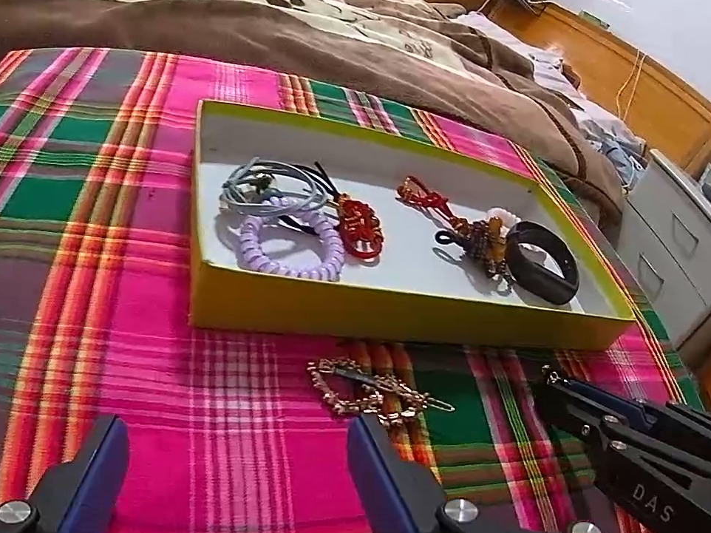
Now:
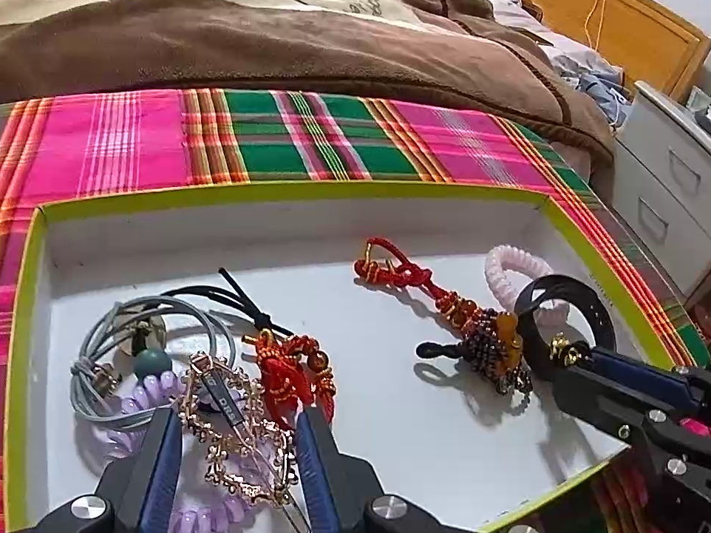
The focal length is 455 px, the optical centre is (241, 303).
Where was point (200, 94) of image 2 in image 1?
[291, 77]
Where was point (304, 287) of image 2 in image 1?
[363, 191]
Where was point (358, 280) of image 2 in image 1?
[398, 198]
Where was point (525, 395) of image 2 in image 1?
[508, 286]
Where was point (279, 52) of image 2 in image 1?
[342, 70]
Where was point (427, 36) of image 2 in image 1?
[469, 82]
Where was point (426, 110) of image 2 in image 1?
[459, 126]
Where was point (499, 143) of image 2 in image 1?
[510, 158]
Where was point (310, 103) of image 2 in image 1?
[370, 101]
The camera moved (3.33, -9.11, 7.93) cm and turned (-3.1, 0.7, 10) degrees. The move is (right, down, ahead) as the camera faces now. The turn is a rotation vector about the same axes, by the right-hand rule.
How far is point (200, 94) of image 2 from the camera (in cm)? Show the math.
Same point in image 1: (291, 77)
Lens distortion: too large to triangulate
Depth ≈ 31.2 cm
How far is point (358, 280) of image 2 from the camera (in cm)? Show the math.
Same point in image 1: (398, 198)
Lens distortion: too large to triangulate
Depth ≈ 20.2 cm
